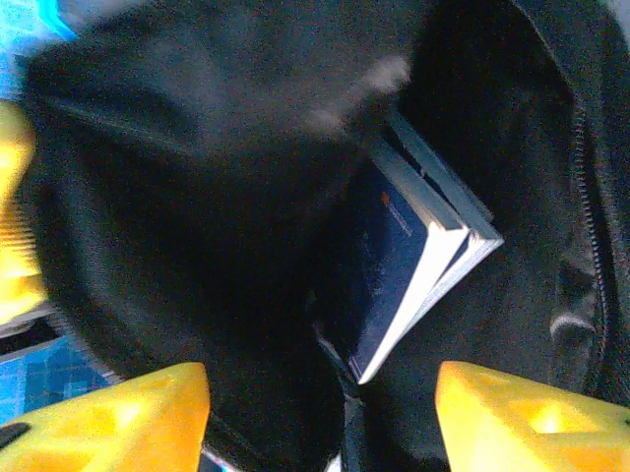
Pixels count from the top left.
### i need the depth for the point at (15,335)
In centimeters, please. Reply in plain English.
Seen from the camera, the point at (15,335) lies at a depth of 13.6 cm.

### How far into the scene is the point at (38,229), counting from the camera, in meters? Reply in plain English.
The range from the camera to the point at (38,229) is 0.106 m.

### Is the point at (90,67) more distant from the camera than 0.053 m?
Yes.

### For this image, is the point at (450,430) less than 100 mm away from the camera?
Yes.

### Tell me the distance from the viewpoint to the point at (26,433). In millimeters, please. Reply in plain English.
From the lens, the point at (26,433) is about 61 mm away.

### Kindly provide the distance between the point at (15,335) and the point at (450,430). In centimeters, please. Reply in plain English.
Taking depth into account, the point at (15,335) and the point at (450,430) are 14.7 cm apart.

